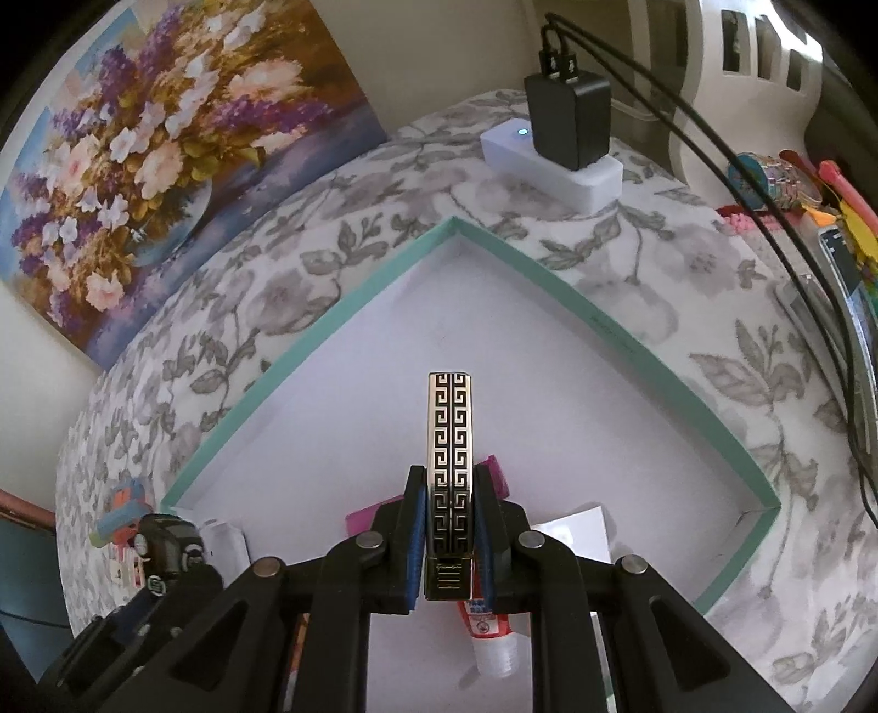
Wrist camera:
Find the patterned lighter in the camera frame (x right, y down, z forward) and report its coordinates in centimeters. (0.2, 1.4, 11.3)
